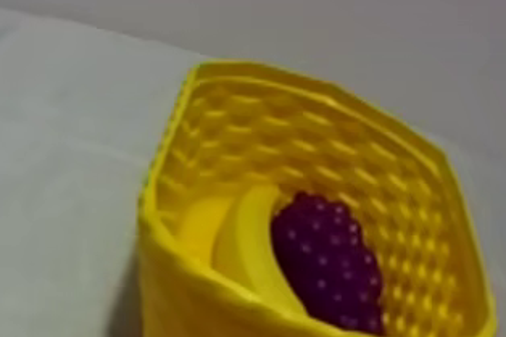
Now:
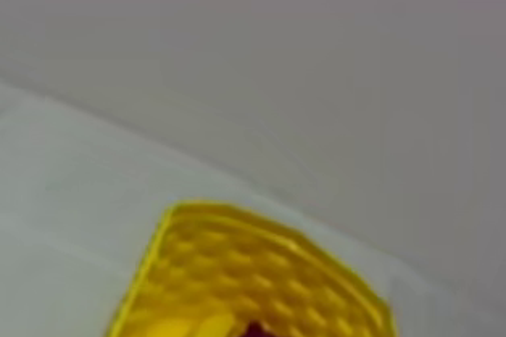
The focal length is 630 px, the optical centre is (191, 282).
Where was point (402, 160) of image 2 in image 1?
[423, 33]
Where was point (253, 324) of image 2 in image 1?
[300, 194]
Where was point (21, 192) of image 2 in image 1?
[33, 102]
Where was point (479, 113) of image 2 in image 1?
out of view
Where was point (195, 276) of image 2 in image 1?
[230, 148]
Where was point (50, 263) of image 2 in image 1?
[72, 162]
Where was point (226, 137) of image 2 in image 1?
[239, 31]
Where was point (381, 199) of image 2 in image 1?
[408, 76]
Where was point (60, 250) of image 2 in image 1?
[81, 149]
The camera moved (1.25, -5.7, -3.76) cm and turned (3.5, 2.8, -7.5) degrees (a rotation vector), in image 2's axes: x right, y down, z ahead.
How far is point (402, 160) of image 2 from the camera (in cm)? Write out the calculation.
In image 1: (423, 33)
Lens distortion: too large to triangulate
Estimated depth ≈ 63.4 cm
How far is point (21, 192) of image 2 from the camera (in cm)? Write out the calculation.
In image 1: (33, 102)
Lens distortion: too large to triangulate
Estimated depth ≈ 52.6 cm
